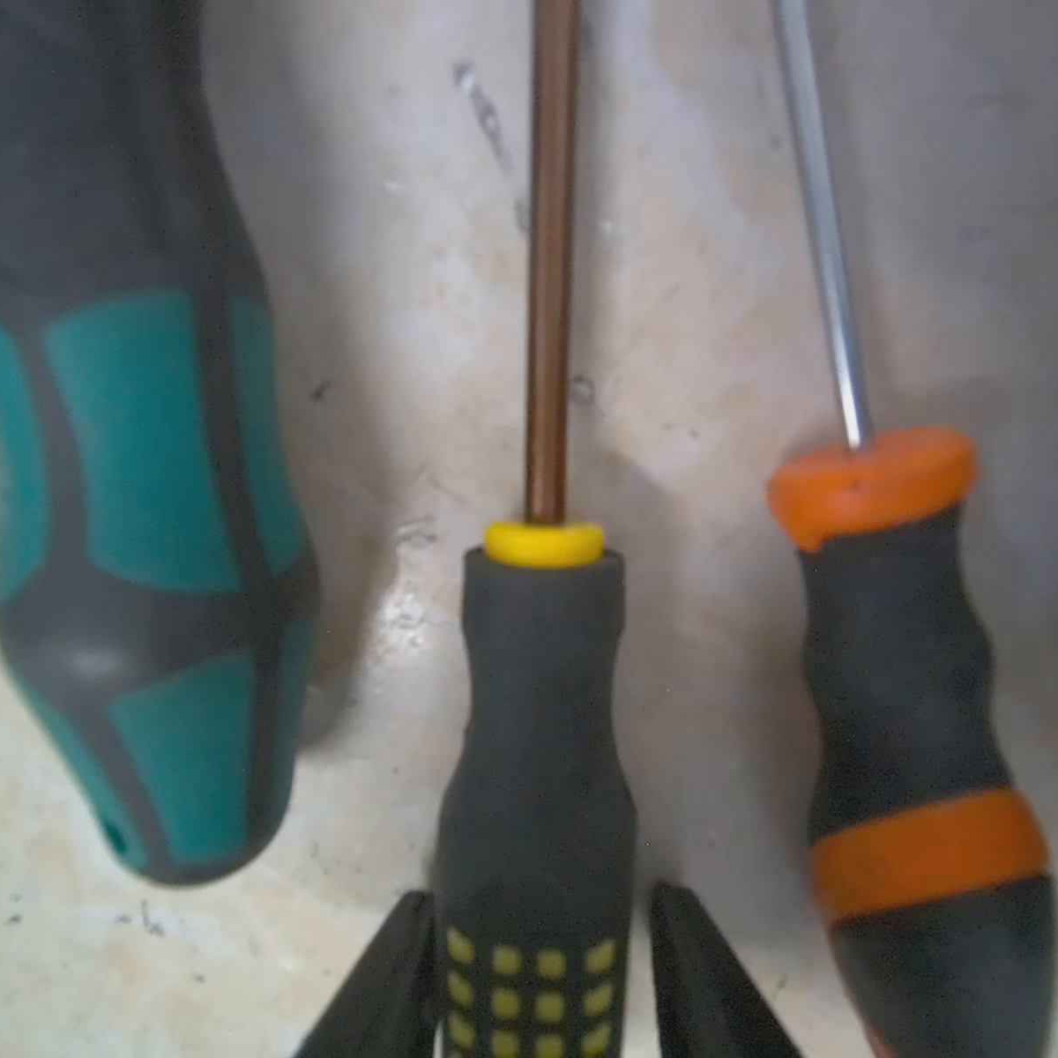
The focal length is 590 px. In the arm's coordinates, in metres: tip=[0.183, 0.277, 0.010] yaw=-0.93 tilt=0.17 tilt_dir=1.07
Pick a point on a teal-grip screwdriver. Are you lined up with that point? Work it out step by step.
Teal-grip screwdriver: pixel (151, 553)
Spot straight below the gripper: (551, 898)
Offset right in the image ≈ -0.035 m
Offset up in the image ≈ 0.061 m
Image right, in the arm's axes = (cos(yaw), sin(yaw)) = (cos(-0.93), sin(-0.93)) = (0.598, -0.802)
Image up, in the arm's axes = (-sin(yaw), cos(yaw)) = (0.802, 0.598)
Move = offset right · image right + offset up · image up = -0.035 · (0.598, -0.802) + 0.061 · (0.802, 0.598) = (0.028, 0.065) m
New position = tip + move = (0.183, 0.277) + (0.028, 0.065) = (0.211, 0.342) m
Distance to move = √(0.028² + 0.065²) = 0.071 m
Lined up (within 0.02 m)? 0.071 ≥ 0.02, so no
